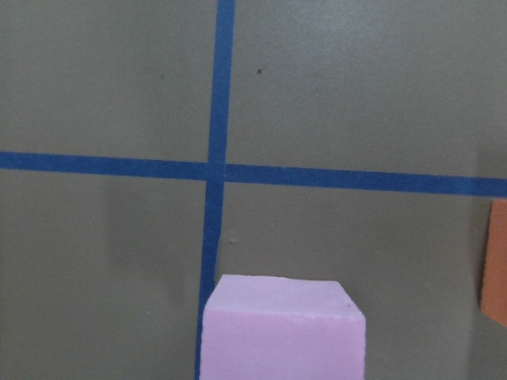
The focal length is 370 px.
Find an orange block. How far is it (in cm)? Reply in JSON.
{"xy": [493, 300], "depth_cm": 18.6}
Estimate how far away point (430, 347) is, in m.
0.196
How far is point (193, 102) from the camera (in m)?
0.203
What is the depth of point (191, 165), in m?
0.202
